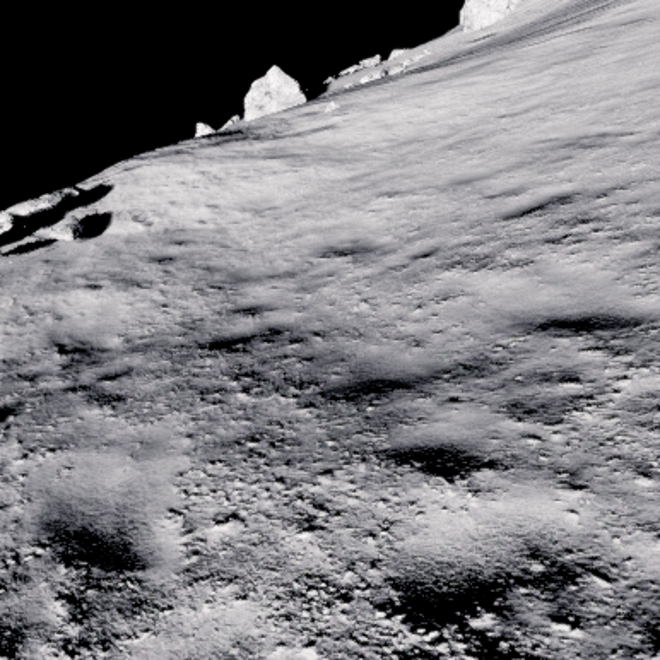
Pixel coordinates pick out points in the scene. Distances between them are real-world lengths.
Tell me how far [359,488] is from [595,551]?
134cm

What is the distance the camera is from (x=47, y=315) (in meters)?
8.16

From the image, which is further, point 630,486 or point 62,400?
point 62,400

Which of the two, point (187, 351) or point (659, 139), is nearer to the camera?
point (187, 351)

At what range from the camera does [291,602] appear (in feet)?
9.63

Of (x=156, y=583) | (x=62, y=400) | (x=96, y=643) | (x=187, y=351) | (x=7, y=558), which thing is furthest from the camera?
(x=187, y=351)

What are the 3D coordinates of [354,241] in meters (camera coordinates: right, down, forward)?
(0.34, -1.34, 8.66)

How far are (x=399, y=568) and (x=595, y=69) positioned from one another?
1344 cm

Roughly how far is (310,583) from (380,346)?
2839mm

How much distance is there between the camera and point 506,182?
8.94 m

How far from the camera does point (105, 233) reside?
41.1 ft

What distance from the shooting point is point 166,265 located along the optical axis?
9.49 meters

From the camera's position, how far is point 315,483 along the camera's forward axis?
3.68 meters

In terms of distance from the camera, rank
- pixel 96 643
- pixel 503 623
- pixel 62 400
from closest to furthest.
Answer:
1. pixel 503 623
2. pixel 96 643
3. pixel 62 400

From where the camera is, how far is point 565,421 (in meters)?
3.84

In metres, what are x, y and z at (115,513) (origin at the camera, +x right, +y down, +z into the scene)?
(-1.60, 1.37, 3.84)

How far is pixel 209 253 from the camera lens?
32.2 ft

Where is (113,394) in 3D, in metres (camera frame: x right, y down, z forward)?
(-2.35, 0.70, 5.67)

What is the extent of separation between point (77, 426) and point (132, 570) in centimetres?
222

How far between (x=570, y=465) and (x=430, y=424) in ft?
3.19

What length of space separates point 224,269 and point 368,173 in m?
4.62

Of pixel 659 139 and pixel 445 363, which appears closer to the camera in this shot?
pixel 445 363

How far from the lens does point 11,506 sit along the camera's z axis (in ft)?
13.7
